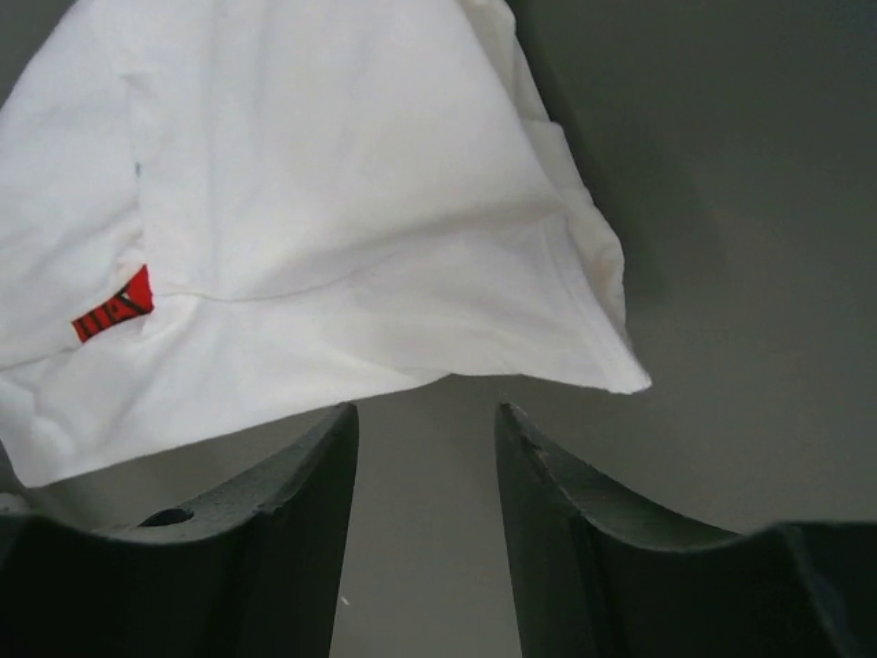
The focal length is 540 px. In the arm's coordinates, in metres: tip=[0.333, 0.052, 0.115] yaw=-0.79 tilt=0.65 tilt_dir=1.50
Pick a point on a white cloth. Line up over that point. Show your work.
White cloth: at (339, 181)
Where the gripper would land: (508, 324)
Offset right in the image: about -0.089 m
Offset up in the image: about 0.046 m
Image right, in the arm's axes = (cos(yaw), sin(yaw)) = (cos(-0.79), sin(-0.79)) = (0.704, -0.710)
Image up, in the arm's axes = (-sin(yaw), cos(yaw)) = (0.710, 0.704)
Move = offset right * image right + offset up * image up = -0.089 * (0.704, -0.710) + 0.046 * (0.710, 0.704) = (-0.030, 0.096) m
Target = tip + move = (0.333, 0.052) + (-0.030, 0.096) = (0.303, 0.148) m
Length of the move = sqrt((-0.030)^2 + 0.096^2) = 0.101 m
Lined up before moving (within 0.02 m)? 0.101 >= 0.02, so no
